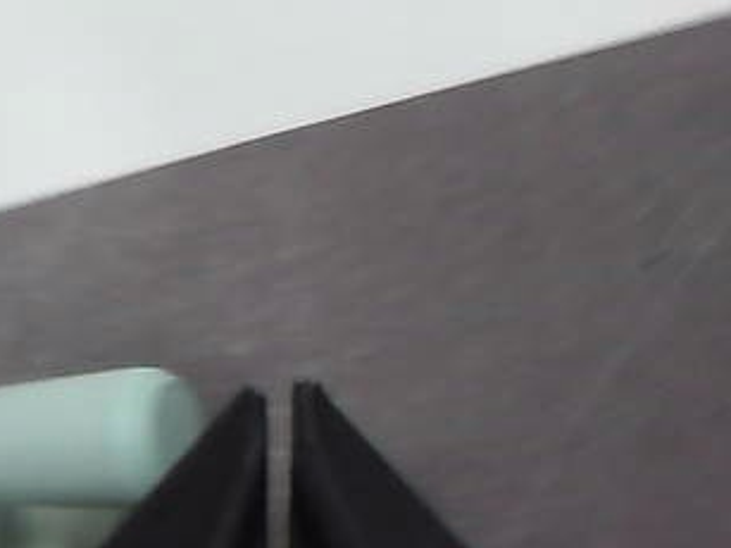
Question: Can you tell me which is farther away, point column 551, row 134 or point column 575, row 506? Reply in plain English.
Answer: Between point column 551, row 134 and point column 575, row 506, the one lying at greater depth is point column 551, row 134.

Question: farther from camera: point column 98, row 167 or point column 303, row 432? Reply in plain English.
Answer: Depth comparison of point column 98, row 167 and point column 303, row 432: the farther is point column 98, row 167.

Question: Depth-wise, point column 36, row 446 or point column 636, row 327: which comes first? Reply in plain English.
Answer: Of point column 36, row 446 and point column 636, row 327, nearest the camera position is point column 36, row 446.

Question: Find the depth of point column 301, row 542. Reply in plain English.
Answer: Point column 301, row 542 is at a depth of 11.3 centimetres.

